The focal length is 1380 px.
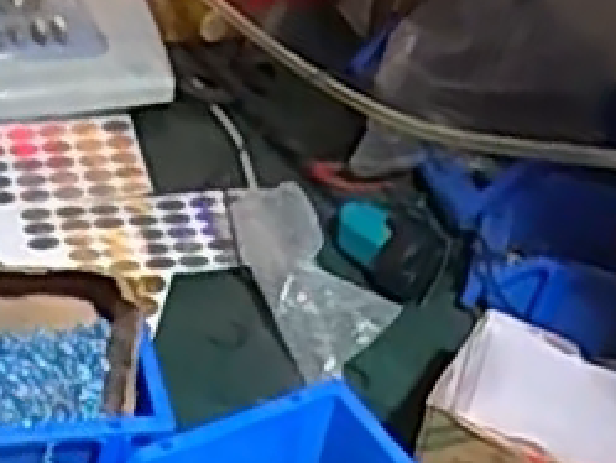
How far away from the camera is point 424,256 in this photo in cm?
99.8

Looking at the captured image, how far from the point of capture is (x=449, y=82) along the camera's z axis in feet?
3.60

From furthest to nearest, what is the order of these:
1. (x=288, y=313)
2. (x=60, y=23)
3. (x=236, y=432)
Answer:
1. (x=60, y=23)
2. (x=288, y=313)
3. (x=236, y=432)

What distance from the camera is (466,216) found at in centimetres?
107.3

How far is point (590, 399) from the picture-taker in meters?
0.87

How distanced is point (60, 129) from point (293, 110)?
0.19 metres

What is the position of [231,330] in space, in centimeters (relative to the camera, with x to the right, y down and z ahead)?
(-5.4, 7.0, 97.2)

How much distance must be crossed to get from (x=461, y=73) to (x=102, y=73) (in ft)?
0.94

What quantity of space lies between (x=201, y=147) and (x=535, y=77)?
28.0 cm

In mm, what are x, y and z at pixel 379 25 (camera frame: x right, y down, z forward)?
(61, -177, 1220)

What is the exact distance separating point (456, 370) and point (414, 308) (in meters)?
0.13

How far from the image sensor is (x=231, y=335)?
0.97m

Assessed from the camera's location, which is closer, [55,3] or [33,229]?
[33,229]

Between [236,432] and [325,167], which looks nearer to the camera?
[236,432]

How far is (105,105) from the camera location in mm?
1122

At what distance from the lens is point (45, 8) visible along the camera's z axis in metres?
1.14

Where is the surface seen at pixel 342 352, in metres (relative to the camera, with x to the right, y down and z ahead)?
(0.024, 0.083, 0.946)

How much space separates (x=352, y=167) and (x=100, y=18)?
24.9 centimetres

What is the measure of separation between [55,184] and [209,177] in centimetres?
12.7

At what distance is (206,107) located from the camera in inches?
46.10

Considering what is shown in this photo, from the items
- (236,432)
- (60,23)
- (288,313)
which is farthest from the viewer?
(60,23)

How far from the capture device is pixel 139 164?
1088 millimetres
